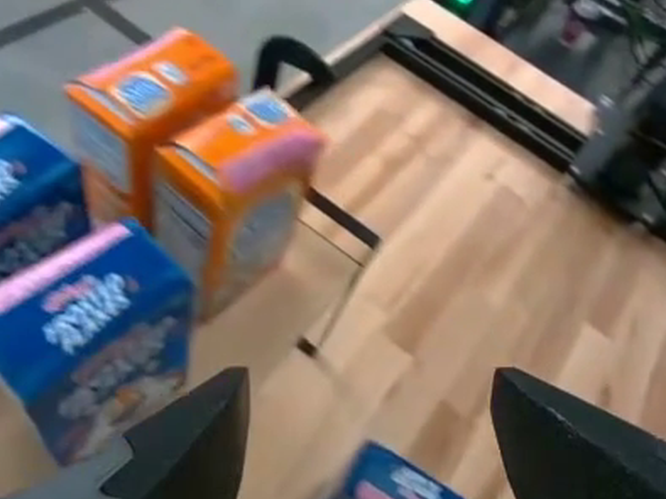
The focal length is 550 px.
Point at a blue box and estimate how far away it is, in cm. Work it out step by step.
Location: (78, 329)
Opposite edges: (9, 390), (187, 276)
Size in the image = √((187 − 9)² + (390 − 276)²) = 211 px
Physical size ≈ 7.0 cm
Depth = focal length × physical size / size in the image = 550 × 7.0 / 211 = 18.2 cm
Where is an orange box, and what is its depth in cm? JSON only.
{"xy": [235, 164], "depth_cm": 23.8}
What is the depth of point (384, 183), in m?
0.638
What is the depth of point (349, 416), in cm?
48.2
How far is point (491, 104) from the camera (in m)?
0.742
